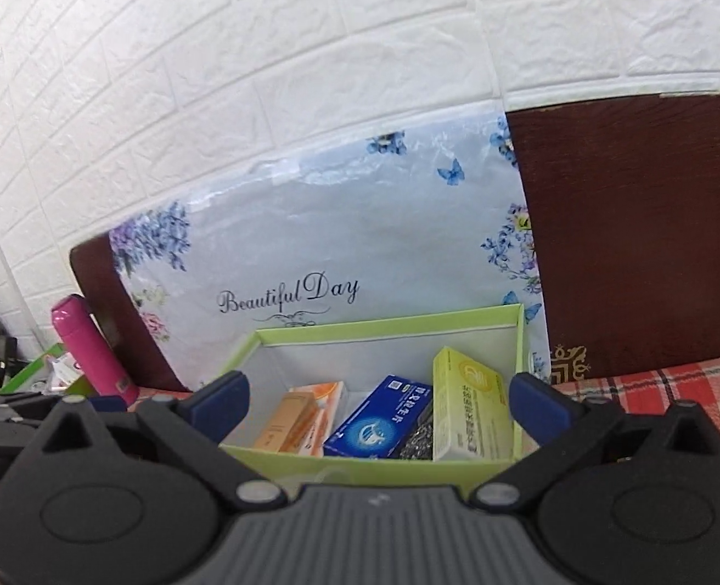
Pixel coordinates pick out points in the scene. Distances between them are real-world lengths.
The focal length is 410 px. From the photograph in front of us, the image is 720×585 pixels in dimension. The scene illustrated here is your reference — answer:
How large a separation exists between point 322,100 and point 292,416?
27.8 centimetres

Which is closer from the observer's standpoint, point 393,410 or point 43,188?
point 393,410

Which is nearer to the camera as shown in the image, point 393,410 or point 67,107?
point 393,410

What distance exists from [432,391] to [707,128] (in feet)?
1.075

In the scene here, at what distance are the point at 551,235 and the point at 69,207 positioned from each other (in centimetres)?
62.8

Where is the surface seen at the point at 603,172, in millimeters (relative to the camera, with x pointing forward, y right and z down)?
(249, 177, -86)

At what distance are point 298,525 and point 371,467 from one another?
192 mm

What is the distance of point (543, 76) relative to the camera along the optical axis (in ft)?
0.821

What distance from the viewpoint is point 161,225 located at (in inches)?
16.14

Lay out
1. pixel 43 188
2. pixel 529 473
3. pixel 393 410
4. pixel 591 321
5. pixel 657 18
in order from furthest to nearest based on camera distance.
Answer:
pixel 43 188, pixel 393 410, pixel 591 321, pixel 657 18, pixel 529 473

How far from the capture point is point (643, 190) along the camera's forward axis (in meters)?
0.243

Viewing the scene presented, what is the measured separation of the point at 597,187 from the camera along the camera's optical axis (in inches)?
10.10

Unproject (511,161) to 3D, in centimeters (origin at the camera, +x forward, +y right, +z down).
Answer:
(27.0, 10.9, -9.4)

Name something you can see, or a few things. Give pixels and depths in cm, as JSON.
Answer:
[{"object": "light green open box", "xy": [376, 329], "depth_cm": 37.3}, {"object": "blue carton", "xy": [382, 420], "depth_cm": 33.9}, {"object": "brown board", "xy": [645, 238], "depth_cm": 25.8}, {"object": "tan carton", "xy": [282, 422], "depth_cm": 35.3}, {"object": "orange-white carton", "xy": [324, 397], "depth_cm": 40.7}, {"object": "pink bottle", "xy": [94, 348], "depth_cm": 52.4}]

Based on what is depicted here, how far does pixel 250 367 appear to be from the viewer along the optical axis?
0.413 metres

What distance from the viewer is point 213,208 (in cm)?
37.5

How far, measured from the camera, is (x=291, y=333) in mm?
415

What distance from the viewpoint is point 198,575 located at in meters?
0.039
